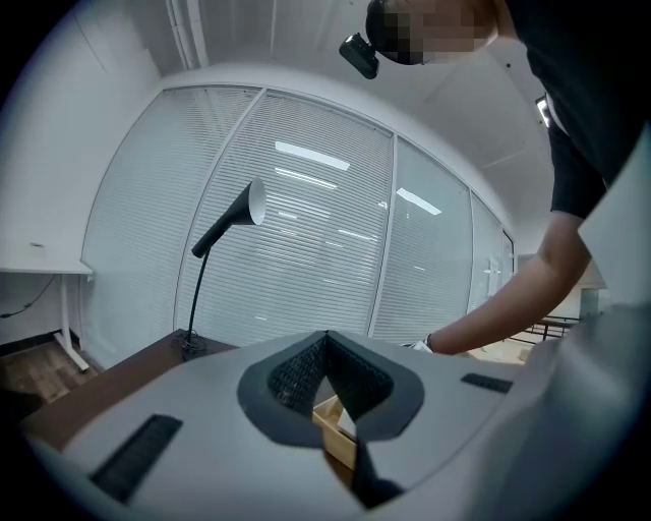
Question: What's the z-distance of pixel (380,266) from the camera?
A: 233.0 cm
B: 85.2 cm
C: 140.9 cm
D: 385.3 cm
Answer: B

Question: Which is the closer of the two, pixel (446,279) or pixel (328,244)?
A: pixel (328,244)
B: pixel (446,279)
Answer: A

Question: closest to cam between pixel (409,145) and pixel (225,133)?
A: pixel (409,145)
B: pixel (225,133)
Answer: B

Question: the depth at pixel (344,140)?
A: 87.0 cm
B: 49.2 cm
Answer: A

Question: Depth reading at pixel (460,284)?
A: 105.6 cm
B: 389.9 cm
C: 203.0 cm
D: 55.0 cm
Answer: A

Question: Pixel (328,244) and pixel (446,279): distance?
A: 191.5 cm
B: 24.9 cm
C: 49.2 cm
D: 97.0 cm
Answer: D

